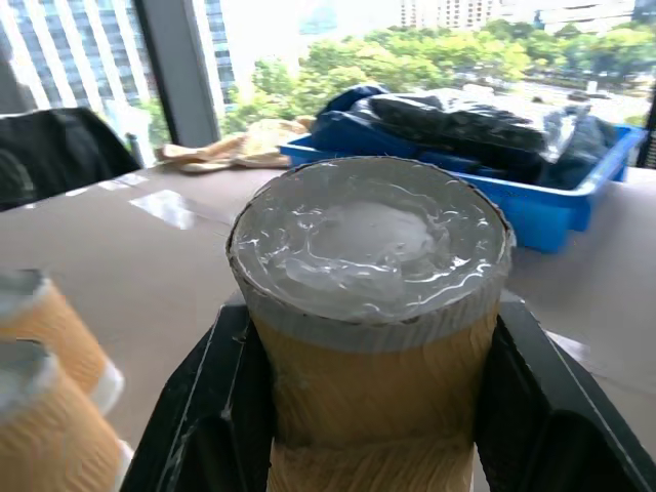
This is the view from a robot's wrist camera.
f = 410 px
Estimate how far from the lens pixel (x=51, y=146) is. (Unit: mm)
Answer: 928
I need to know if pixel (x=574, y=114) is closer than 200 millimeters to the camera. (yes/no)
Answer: no
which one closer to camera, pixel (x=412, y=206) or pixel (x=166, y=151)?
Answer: pixel (x=412, y=206)
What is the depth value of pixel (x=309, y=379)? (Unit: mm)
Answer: 63
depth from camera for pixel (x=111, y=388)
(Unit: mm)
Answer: 247
